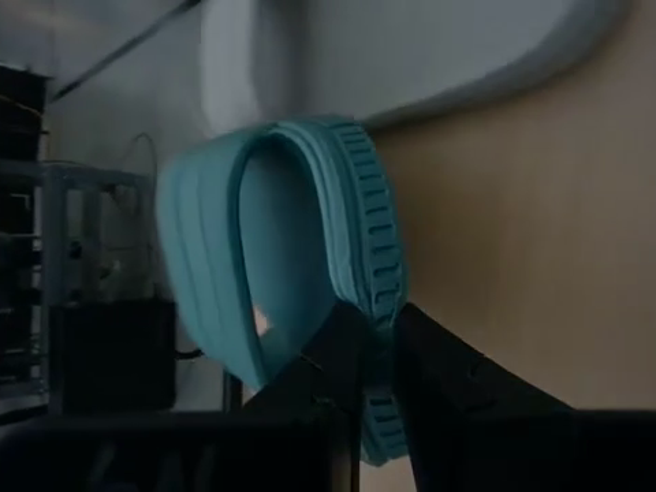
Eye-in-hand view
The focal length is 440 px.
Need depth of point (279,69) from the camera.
0.224 metres.
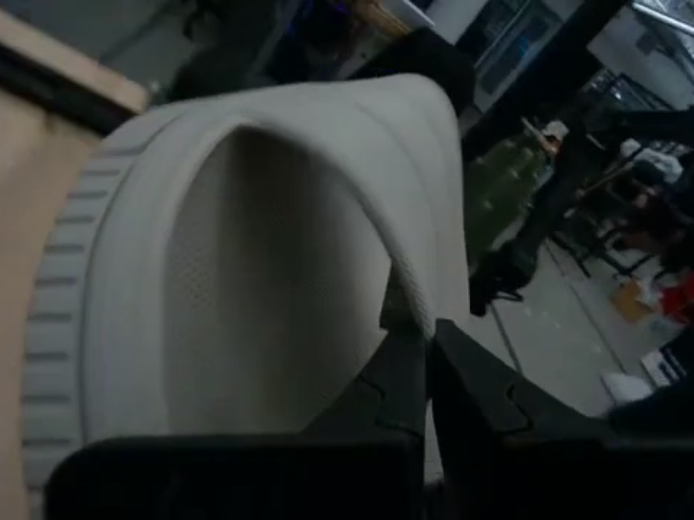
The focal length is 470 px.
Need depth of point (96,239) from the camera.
0.088 metres.
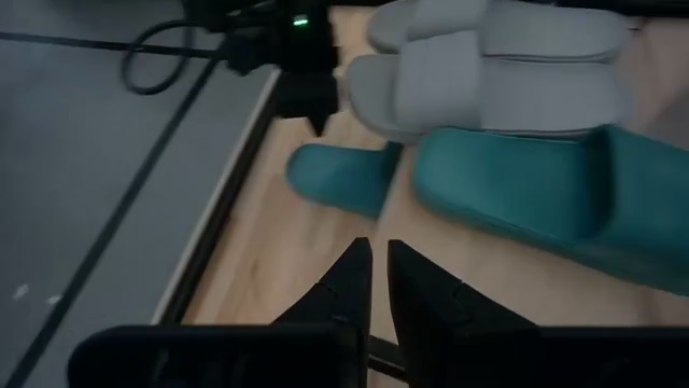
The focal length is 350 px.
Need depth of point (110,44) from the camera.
2.329 metres.
